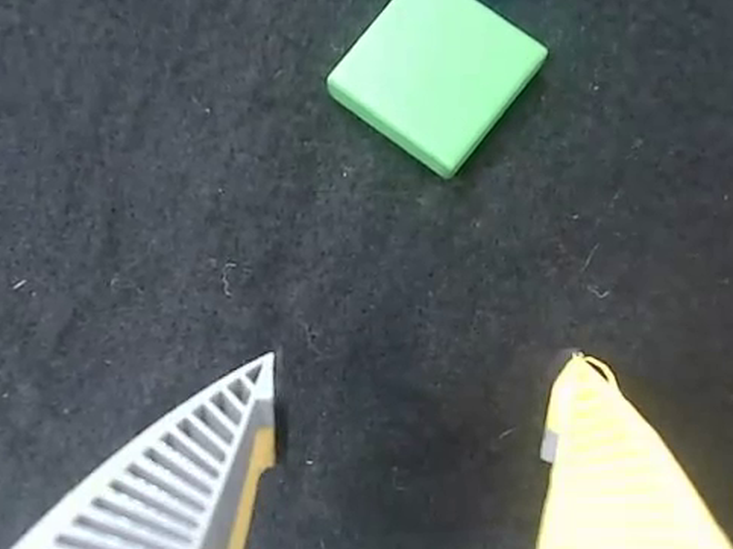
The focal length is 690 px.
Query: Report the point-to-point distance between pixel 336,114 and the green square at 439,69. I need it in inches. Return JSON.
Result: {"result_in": 1.0}
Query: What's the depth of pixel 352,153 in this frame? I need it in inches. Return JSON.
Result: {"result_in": 6.3}
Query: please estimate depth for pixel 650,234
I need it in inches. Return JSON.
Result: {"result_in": 6.1}
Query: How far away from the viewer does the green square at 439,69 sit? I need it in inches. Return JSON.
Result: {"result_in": 6.1}
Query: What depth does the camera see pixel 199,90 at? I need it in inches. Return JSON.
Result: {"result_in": 6.5}
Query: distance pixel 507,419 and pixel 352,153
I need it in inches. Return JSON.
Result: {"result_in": 2.7}
